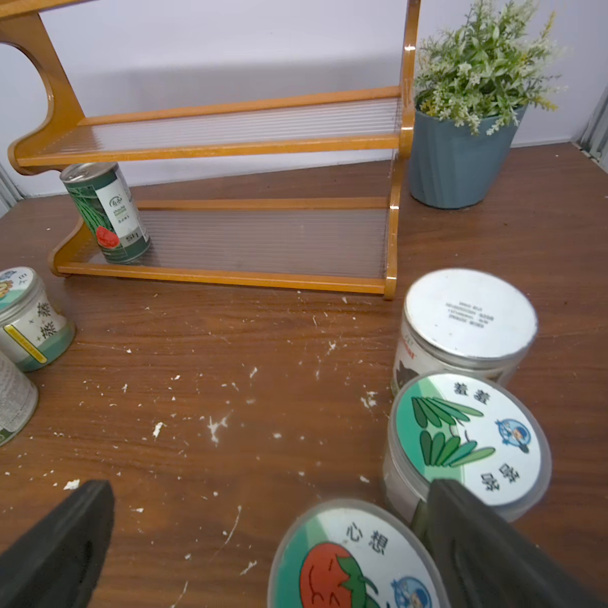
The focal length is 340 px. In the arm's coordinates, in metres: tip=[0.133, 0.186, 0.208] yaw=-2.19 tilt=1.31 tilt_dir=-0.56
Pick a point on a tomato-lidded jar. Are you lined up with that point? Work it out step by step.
Tomato-lidded jar: pixel (348, 559)
Going straight down, the gripper lands at: (305, 593)
Error right in the image ≈ 0.024 m
Error up in the image ≈ 0.013 m
Image right, in the arm's axes = (cos(yaw), sin(yaw)) = (cos(-2.19), sin(-2.19)) = (-0.580, -0.814)
Image up, in the arm's axes = (-sin(yaw), cos(yaw)) = (0.814, -0.580)
Move = error right * image right + error up * image up = 0.024 * (-0.580, -0.814) + 0.013 * (0.814, -0.580) = (-0.003, -0.027) m
New position = tip + move = (0.133, 0.186) + (-0.003, -0.027) = (0.130, 0.159) m
Distance to move = sqrt((-0.003)^2 + (-0.027)^2) = 0.027 m
Lined up (within 0.02 m)? 0.027 >= 0.02, so no
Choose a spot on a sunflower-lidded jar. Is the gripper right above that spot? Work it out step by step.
Sunflower-lidded jar: pixel (16, 319)
Going straight down, the gripper lands at: (305, 593)
Error right in the image ≈ -0.291 m
Error up in the image ≈ 0.226 m
Image right, in the arm's axes = (cos(yaw), sin(yaw)) = (cos(-2.19), sin(-2.19)) = (-0.580, -0.814)
Image up, in the arm's axes = (-sin(yaw), cos(yaw)) = (0.814, -0.580)
Move = error right * image right + error up * image up = -0.291 * (-0.580, -0.814) + 0.226 * (0.814, -0.580) = (0.353, 0.106) m
New position = tip + move = (0.133, 0.186) + (0.353, 0.106) = (0.486, 0.292) m
Distance to move = sqrt(0.353^2 + 0.106^2) = 0.369 m
Lined up (within 0.02 m)? 0.369 >= 0.02, so no
